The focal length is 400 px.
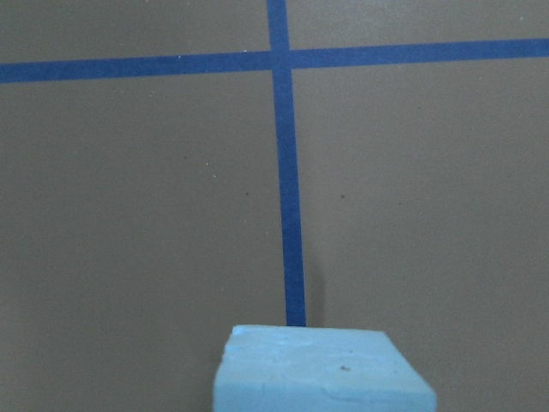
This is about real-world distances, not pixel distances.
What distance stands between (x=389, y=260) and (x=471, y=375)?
0.244 feet

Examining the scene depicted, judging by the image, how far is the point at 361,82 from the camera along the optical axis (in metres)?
0.208

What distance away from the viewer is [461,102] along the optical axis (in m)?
0.210

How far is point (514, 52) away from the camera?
21.2cm

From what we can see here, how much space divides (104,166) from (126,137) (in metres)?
0.018

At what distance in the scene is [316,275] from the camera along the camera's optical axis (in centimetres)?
20.5

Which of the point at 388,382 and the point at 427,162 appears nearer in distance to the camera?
the point at 388,382

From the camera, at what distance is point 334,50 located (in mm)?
208

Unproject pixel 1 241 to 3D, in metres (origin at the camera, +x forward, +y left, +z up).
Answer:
(0.198, 0.137, -0.019)

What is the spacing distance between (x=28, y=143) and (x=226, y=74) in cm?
10.6

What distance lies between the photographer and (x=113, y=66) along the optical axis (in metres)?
0.203

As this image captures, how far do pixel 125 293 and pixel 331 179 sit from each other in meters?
0.120

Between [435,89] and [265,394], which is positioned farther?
[435,89]

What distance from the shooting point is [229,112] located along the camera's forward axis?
0.672ft

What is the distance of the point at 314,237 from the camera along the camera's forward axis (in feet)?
0.674

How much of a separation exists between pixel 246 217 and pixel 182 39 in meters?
0.098

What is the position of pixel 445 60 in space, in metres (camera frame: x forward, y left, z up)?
(0.211, -0.091, 0.077)

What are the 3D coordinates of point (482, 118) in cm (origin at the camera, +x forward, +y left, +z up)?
(21.1, -11.1, 4.6)

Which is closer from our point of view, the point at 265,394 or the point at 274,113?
the point at 265,394

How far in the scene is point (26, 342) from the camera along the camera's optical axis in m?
0.197

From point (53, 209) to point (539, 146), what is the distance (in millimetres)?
257
